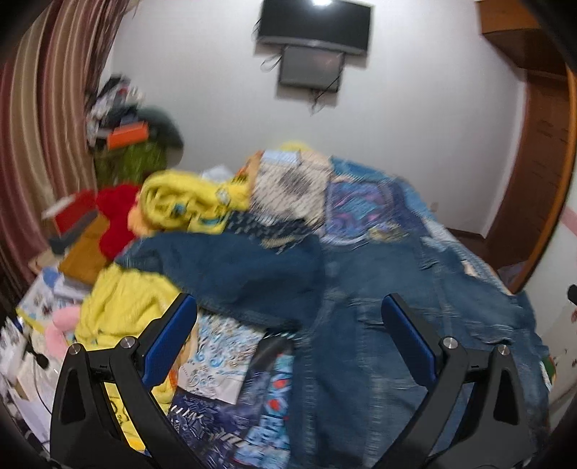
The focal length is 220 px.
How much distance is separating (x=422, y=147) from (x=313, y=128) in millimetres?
863

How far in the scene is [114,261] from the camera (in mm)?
334

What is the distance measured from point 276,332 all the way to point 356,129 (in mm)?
1464

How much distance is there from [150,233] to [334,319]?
40.8 centimetres

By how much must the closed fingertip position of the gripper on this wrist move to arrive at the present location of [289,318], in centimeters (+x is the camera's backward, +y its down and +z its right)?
(-17.2, 8.7, 0.1)

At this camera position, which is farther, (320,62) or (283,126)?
(283,126)

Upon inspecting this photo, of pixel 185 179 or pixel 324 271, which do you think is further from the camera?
pixel 185 179

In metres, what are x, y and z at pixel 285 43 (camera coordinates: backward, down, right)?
(-1.016, -1.190, -0.026)

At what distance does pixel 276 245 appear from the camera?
17.39 inches

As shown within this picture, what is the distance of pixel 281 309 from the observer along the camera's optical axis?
0.310 metres

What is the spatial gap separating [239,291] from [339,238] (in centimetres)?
30.6

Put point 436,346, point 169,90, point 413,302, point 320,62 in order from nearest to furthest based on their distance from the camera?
point 436,346
point 413,302
point 320,62
point 169,90

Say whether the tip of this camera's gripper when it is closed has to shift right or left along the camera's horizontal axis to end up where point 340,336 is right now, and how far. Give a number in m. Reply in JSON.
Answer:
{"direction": "right", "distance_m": 0.069}

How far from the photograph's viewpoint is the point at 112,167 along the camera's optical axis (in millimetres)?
1063

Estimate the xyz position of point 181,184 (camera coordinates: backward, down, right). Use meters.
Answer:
(-0.447, -0.109, -0.239)

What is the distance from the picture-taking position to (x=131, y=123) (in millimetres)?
960

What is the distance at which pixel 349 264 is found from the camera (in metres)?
0.388

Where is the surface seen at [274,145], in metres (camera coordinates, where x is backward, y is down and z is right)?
(-1.467, -0.613, -0.104)

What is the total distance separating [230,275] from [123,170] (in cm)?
130.6

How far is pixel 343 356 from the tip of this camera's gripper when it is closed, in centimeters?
17.6

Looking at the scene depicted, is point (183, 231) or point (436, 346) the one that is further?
point (183, 231)

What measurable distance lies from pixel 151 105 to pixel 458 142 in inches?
97.58

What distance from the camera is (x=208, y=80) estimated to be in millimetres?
1200

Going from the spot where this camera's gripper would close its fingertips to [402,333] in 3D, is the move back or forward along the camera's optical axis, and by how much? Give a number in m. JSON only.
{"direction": "back", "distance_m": 0.046}

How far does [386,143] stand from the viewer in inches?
55.87

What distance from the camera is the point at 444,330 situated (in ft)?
0.858

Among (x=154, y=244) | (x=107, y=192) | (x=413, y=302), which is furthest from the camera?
(x=107, y=192)
